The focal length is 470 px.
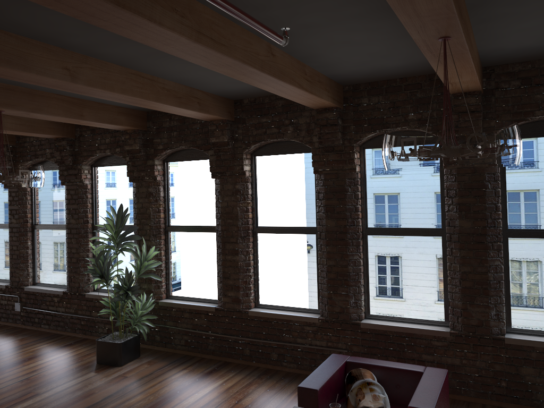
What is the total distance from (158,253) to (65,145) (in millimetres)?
2279

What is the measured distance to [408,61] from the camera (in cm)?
446

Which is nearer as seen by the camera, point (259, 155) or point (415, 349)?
point (415, 349)

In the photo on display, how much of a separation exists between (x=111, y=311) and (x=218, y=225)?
6.39ft

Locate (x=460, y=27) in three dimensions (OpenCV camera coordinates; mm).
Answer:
(1099, -904, 2745)

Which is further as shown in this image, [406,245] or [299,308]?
[299,308]

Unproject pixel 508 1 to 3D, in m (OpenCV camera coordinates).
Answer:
(1.53, -1.18, 3.06)

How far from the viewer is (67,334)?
749cm

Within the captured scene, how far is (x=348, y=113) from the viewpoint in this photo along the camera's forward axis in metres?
5.37

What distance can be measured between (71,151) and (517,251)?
6.30 meters

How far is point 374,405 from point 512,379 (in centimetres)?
192

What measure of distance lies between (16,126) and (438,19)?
5.95 metres

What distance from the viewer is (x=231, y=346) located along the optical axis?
613 cm

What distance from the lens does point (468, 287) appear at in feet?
15.8

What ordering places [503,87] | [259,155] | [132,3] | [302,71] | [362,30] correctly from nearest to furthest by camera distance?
[132,3] → [362,30] → [302,71] → [503,87] → [259,155]

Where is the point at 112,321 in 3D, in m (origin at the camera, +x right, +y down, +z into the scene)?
(-2.38, 2.08, 7.05)

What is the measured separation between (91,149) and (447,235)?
5271 mm

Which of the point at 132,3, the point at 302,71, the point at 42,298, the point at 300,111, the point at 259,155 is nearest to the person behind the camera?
the point at 132,3

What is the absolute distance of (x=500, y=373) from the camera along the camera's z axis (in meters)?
4.69

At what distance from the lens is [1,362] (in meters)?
6.33

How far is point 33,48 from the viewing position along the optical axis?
354 centimetres

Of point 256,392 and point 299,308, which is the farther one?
point 299,308

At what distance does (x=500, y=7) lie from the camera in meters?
3.16
